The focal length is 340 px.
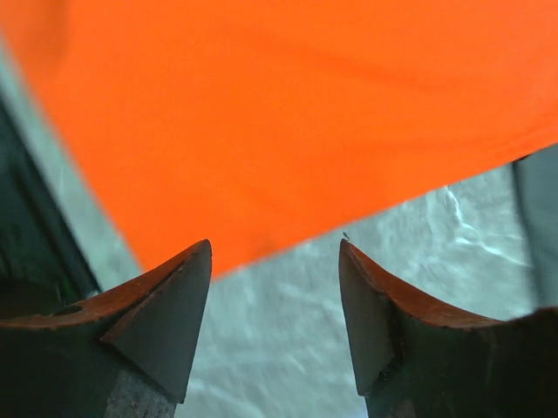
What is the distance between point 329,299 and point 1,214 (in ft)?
0.867

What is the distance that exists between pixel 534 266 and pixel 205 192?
13.42 inches

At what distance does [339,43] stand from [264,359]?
0.935 ft

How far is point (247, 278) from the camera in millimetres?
297

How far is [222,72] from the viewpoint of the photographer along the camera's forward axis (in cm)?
23.7

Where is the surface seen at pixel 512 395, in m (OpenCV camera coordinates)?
(0.026, 0.022, 0.040)

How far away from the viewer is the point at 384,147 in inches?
10.85

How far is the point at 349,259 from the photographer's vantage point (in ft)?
0.403

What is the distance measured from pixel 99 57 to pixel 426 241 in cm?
29.9

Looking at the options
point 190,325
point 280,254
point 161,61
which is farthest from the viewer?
point 280,254

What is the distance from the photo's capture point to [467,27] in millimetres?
254

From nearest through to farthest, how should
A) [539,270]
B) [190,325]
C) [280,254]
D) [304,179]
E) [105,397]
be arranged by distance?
[105,397]
[190,325]
[304,179]
[280,254]
[539,270]

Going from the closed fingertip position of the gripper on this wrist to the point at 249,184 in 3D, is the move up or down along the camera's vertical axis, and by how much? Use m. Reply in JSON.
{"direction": "up", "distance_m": 0.036}

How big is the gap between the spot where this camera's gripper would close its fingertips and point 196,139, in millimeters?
134

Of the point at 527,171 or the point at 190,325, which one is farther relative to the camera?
the point at 527,171

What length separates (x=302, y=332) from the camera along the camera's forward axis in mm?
328

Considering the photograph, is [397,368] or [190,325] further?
[190,325]

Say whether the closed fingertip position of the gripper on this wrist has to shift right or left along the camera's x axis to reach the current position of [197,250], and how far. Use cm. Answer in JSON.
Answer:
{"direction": "left", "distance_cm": 2.8}

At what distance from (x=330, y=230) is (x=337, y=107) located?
0.334ft

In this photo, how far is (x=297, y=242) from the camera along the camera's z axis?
0.960 feet

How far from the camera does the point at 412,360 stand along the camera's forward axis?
0.201ft

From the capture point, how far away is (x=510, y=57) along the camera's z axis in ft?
0.880

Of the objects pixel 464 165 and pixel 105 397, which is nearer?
pixel 105 397

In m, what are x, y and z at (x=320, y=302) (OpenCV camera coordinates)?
(0.032, 0.089, 0.319)

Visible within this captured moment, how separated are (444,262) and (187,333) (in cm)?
28.5

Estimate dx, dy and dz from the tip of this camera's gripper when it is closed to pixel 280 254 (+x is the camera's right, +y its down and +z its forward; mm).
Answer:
(1, 22, 145)

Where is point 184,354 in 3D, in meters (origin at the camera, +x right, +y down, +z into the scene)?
(-0.033, 0.048, 0.111)
